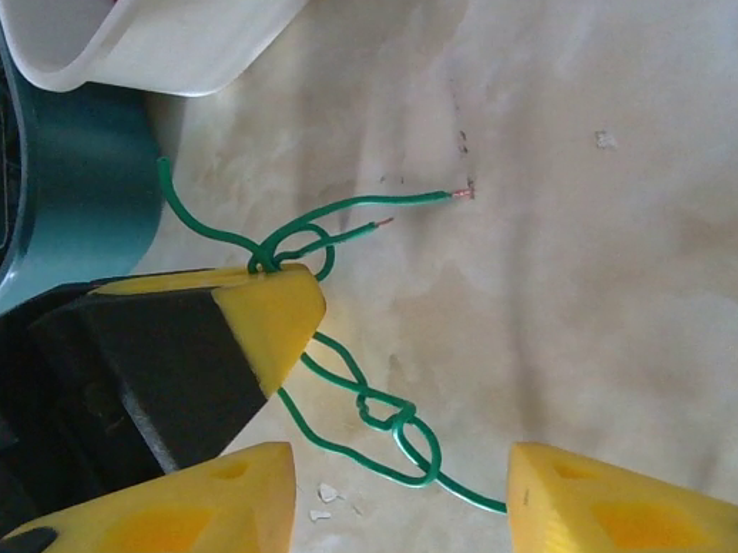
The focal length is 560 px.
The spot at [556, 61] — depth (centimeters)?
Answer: 14.8
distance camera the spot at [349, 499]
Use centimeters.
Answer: 19.8
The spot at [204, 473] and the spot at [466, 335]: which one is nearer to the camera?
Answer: spot at [204, 473]
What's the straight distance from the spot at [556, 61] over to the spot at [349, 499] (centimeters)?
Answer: 15.6
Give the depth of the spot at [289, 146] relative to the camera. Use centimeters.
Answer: 21.2
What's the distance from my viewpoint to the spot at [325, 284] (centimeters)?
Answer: 20.3
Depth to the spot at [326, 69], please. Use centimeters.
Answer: 20.0
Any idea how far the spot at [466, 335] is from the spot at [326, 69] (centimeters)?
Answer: 10.7
